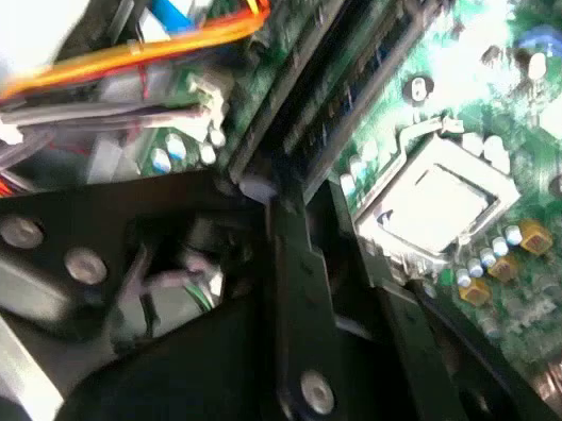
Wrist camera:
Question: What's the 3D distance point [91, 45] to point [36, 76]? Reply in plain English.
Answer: Between point [91, 45] and point [36, 76], the distance is 0.8 in.

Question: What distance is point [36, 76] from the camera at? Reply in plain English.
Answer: In this image, the depth of point [36, 76] is roughly 4.4 in.

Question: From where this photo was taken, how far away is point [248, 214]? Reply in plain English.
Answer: Point [248, 214] appears at a camera distance of 4.5 in.

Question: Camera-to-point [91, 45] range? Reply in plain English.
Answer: Point [91, 45] is at a depth of 4.2 in.

